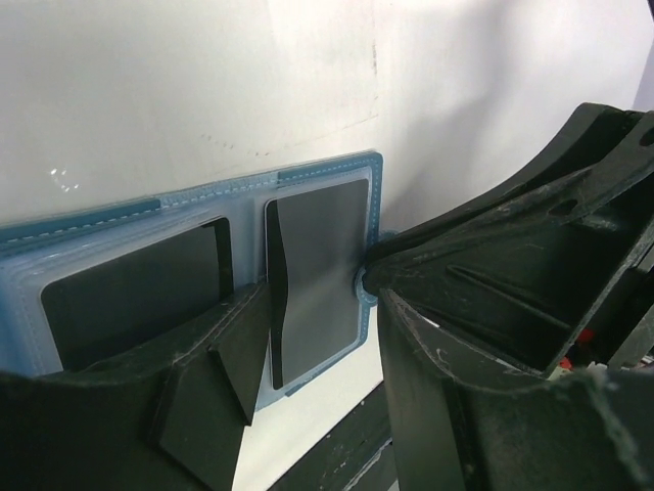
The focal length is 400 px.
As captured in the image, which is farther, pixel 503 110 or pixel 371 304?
pixel 503 110

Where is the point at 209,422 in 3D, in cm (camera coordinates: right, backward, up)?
(-2.6, -8.7, -3.8)

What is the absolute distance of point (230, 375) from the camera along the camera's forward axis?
0.101 meters

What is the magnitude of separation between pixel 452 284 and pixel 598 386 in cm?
12.9

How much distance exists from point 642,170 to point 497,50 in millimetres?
132

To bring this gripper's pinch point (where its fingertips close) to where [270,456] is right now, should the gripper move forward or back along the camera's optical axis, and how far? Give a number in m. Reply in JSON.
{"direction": "forward", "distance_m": 0.050}

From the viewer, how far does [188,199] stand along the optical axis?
120 millimetres

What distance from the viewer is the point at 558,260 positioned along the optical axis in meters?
0.144

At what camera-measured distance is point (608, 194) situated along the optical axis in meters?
0.123

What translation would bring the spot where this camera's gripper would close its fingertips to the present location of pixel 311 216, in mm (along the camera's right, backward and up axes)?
(-2, -5, 29)

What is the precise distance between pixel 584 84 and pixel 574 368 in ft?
0.970

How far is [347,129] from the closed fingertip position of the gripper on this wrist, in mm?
65

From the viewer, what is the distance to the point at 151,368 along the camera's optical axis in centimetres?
7.2

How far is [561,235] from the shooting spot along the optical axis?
141mm

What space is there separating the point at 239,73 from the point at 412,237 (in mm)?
97

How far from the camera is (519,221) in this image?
14.1 cm

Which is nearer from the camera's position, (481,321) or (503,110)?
(481,321)

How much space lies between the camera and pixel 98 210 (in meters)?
0.104

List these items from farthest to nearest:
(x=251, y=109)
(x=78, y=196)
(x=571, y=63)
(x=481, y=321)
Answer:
(x=571, y=63)
(x=481, y=321)
(x=251, y=109)
(x=78, y=196)

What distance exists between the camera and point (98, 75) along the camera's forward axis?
95 millimetres

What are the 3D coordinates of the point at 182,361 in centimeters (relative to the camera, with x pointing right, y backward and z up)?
(-2.9, -7.8, -2.2)

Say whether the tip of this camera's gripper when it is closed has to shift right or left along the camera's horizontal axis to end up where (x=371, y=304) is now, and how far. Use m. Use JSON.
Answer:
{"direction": "right", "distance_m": 0.026}

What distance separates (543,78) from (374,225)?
0.189 metres

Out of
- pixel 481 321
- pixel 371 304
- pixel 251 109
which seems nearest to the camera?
pixel 251 109

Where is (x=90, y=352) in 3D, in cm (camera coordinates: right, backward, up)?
(-6.7, -11.0, -2.9)

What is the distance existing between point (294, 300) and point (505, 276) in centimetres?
8.2
